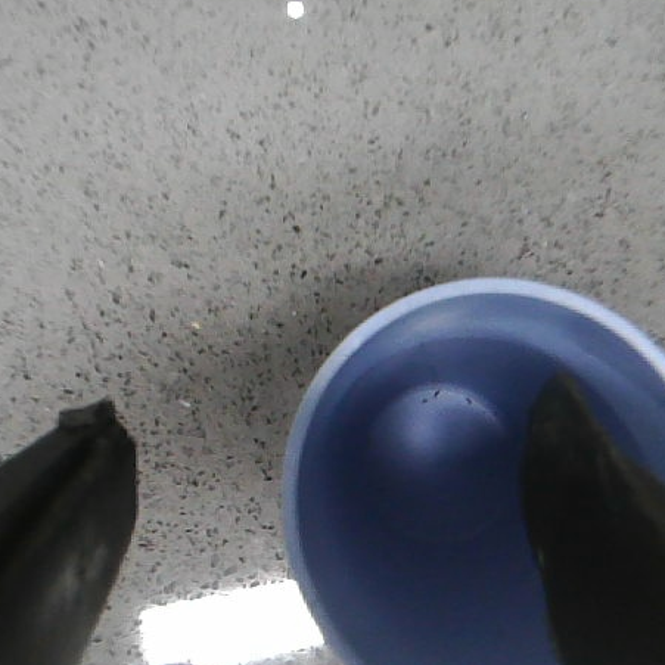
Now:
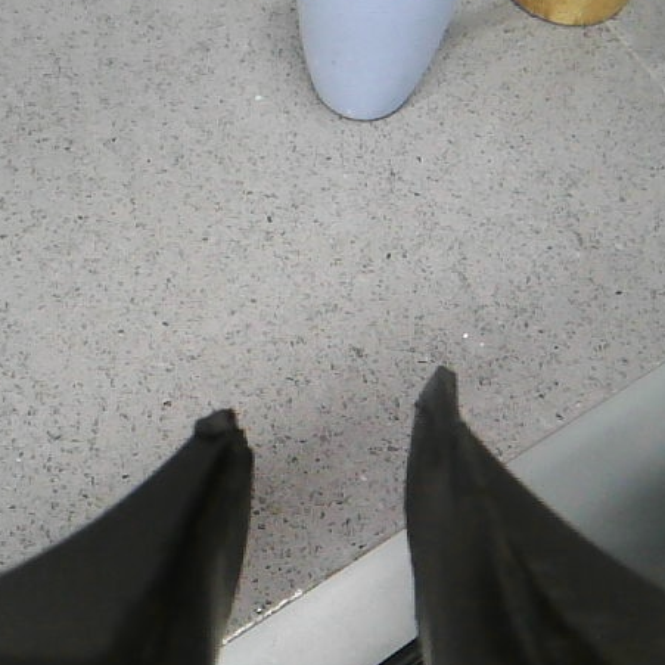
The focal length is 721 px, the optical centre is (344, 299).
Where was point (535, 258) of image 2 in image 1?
out of view
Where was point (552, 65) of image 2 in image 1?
out of view
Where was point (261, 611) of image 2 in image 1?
out of view
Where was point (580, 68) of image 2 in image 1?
out of view
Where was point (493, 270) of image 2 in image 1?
out of view
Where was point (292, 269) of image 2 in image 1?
out of view
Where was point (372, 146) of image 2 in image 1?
out of view
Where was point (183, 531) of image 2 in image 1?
on the gripper
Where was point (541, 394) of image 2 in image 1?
out of view
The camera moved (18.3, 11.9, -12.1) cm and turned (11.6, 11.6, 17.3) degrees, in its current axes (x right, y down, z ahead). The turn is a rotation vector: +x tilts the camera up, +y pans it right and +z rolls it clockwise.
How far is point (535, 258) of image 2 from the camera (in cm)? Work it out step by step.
In image 1: out of view, so can't triangulate
Depth by eye ≈ 36.3 cm
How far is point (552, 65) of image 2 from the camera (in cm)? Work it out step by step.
In image 1: out of view, so can't triangulate
Depth by eye ≈ 41.1 cm
